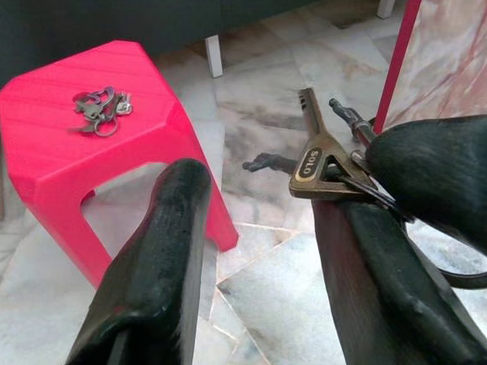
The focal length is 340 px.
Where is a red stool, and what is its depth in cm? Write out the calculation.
Pixel: (56, 165)
Endpoints: (25, 203), (174, 96)
Apparent size = sqrt((174 - 25)^2 + (203 - 96)^2) = 183 px
Real size: about 27.3 cm
Depth = focal length * real size / apparent size = 340 * 27.3 / 183 = 50.7 cm
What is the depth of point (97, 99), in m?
0.550
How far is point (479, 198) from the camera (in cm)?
6.5
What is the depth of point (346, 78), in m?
1.209
